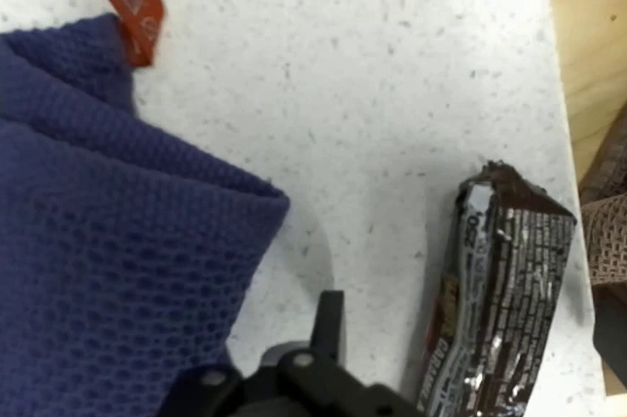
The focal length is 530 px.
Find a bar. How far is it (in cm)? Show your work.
Position in the image: (503, 311)
Edge pixels: (442, 288), (555, 311)
Span in pixels = sqrt((555 - 442)^2 + (311 - 288)^2) = 115 px
Real span: about 3.2 cm
Depth = focal length * real span / span in pixels = 530 * 3.2 / 115 = 14.7 cm
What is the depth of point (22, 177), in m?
0.13
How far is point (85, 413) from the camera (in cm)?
14.6
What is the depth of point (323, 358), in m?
0.11
